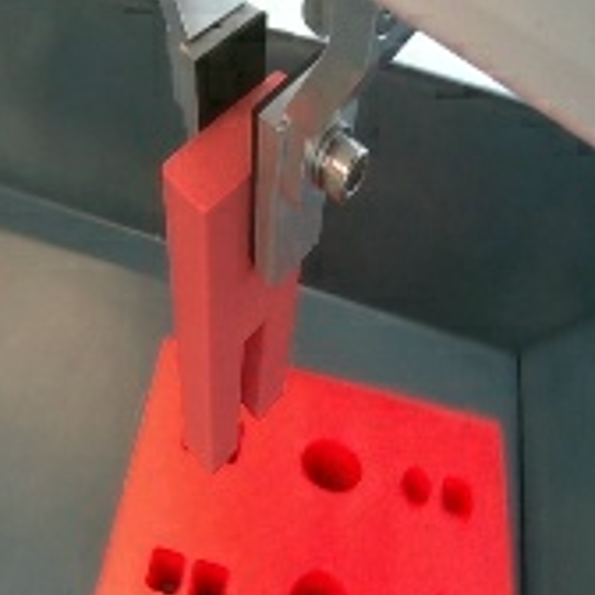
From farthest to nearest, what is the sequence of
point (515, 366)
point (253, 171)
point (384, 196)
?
point (515, 366)
point (384, 196)
point (253, 171)

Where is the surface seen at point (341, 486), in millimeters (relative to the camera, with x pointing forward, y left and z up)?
(376, -29, -96)

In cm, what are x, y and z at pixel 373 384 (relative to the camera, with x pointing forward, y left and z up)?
(44.1, -5.8, -5.1)

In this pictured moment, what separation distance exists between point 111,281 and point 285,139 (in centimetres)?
36.4

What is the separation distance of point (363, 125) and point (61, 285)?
259mm

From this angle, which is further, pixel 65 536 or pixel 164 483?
pixel 65 536

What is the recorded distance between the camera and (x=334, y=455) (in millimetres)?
365

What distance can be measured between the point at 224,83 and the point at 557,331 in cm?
38.9

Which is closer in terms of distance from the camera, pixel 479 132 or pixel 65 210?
pixel 479 132

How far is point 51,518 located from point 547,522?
0.335 meters

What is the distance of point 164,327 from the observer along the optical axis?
0.439 metres

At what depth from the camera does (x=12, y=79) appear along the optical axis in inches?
16.93

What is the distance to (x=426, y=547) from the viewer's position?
333 millimetres

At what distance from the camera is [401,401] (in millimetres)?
379

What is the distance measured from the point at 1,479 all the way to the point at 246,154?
1.048 ft

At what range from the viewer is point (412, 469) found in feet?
1.172

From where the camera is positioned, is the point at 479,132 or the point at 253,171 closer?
the point at 253,171

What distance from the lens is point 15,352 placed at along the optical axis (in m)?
0.407

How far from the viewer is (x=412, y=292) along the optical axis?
46.3 cm

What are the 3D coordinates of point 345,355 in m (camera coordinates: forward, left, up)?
(0.450, -0.037, -0.035)

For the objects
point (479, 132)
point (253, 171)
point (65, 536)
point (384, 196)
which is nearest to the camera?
point (253, 171)

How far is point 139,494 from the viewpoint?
1.051 feet
